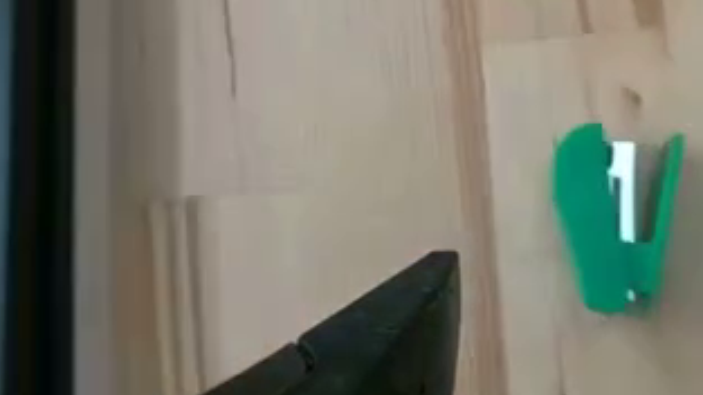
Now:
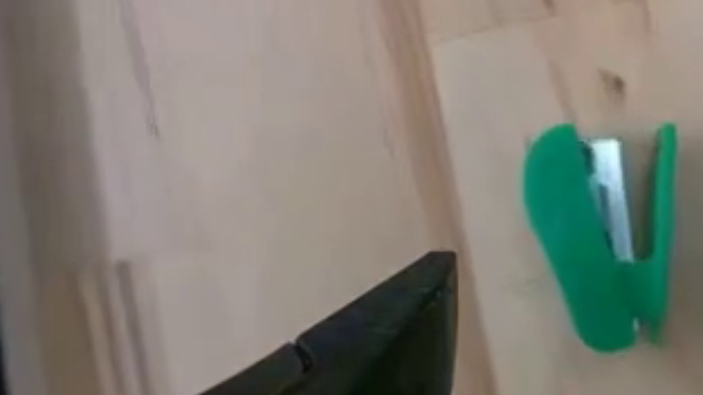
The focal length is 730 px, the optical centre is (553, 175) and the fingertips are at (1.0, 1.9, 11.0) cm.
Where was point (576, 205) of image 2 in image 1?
[593, 191]
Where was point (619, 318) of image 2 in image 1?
[618, 288]
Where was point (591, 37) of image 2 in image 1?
[618, 57]
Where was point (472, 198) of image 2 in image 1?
[503, 178]
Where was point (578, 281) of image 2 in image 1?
[587, 254]
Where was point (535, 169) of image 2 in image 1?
[563, 157]
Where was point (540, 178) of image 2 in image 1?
[566, 165]
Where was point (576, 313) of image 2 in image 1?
[582, 279]
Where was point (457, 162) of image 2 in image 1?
[493, 146]
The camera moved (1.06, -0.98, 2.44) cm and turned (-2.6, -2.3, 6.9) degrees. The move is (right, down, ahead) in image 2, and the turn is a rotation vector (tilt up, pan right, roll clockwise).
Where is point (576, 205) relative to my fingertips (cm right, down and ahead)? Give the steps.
In image 1: (593, 191)
Lens distortion: small
Without the rotation = (593, 191) rotated by (2.6, 2.3, -6.9) degrees = (622, 151)
Disparity in y = 151 - 205 = -54 px
Pixels from centre = 151 - 175 = -24 px
Depth = (focal length * move down - pixels from centre * move ahead) / disparity = (730 * (-0.98) - (-24) * 2.44) / (-54) = (-715.4 - (-58.56)) / (-54) = -656.84 / (-54) = 12.2 cm
Right of the camera = (x - centre x) * depth / focal length = (576 - 553) * 12.2 / 730 = 0.4 cm
Down from the camera = (y - centre y) * depth / focal length = (205 - 175) * 12.2 / 730 = 0.5 cm
Offset = (right, down, depth) - fingertips = (0.4, 0.5, 12.2) - (1.0, 1.9, 11.0) = (-0.6, -1.4, 1.2) cm
Between the fingers? no
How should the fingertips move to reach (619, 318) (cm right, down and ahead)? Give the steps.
In image 1: (618, 288)
Lens distortion: small
Without the rotation = (618, 288) rotated by (2.6, 2.3, -6.9) degrees = (658, 244)
Disparity in y = 244 - 318 = -74 px
Pixels from centre = 244 - 175 = 69 px
Depth = (focal length * move down - pixels from centre * move ahead) / disparity = (730 * (-0.98) - 69 * 2.44) / (-74) = (-715.4 - 168.36) / (-74) = -883.76 / (-74) = 11.9 cm
Right of the camera = (x - centre x) * depth / focal length = (619 - 553) * 11.9 / 730 = 1.1 cm
Down from the camera = (y - centre y) * depth / focal length = (318 - 175) * 11.9 / 730 = 2.3 cm
Offset = (right, down, depth) - fingertips = (1.1, 2.3, 11.9) - (1.0, 1.9, 11.0) = (0.1, 0.4, 0.9) cm
Between the fingers? maybe
